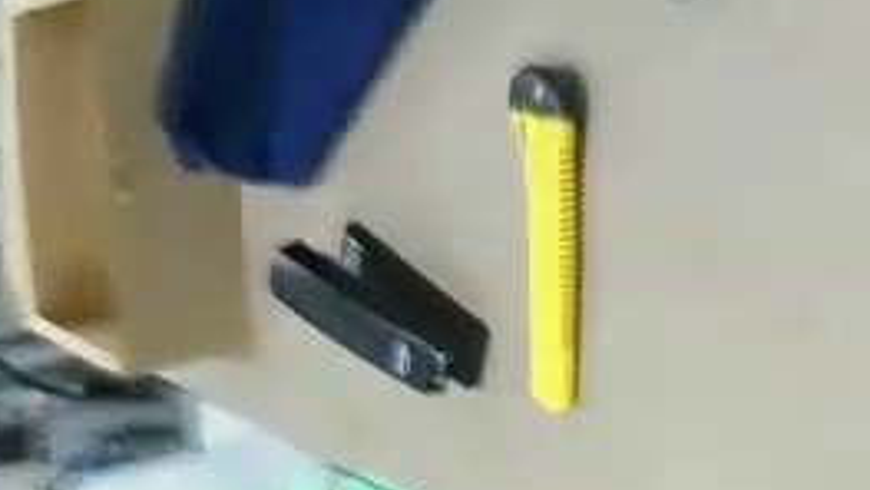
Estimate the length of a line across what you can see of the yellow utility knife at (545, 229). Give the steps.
Real span ~ 14.3 cm
Endpoints: (545, 67), (545, 408)
Span in pixels = 408 - 67 = 341 px
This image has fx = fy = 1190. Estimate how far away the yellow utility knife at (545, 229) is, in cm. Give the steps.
Depth = focal length * real span / span in pixels = 1190 * 14.3 / 341 = 49.9 cm
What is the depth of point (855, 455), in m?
0.395
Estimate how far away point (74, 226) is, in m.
0.802
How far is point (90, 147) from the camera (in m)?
0.804
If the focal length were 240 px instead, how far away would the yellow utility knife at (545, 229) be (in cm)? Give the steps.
Depth = focal length * real span / span in pixels = 240 * 14.3 / 341 = 10.1 cm
